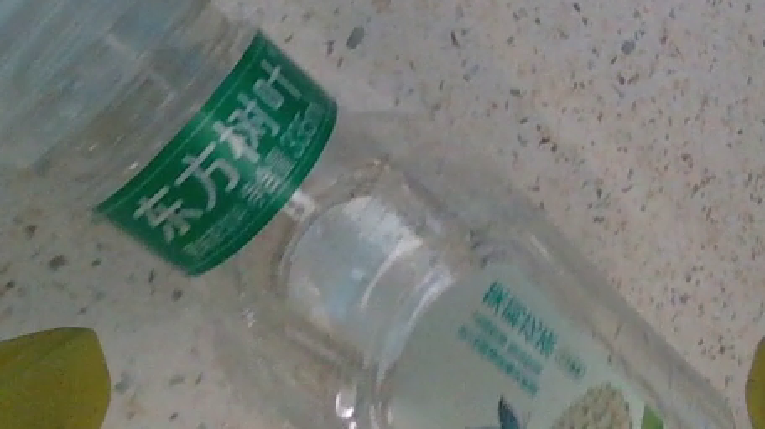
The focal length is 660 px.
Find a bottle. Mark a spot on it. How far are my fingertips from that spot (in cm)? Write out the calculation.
Where the fingertips would meet: at (424, 366), depth ≈ 9.3 cm
Bottle: at (400, 304), depth ≈ 10.0 cm
Ahead = object depth - fingertip depth = 10.0 - 9.3 = 0.7 cm
Right of the fingertips ≈ -0.4 cm
Down from the fingertips ≈ -0.7 cm
Straight-line distance = √(ahead² + right² + down²) = √(0.7² + (-0.4)² + (-0.7)²) = 1.1 cm
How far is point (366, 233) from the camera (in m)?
0.10
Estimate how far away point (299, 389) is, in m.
0.10
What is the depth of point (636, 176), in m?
0.20
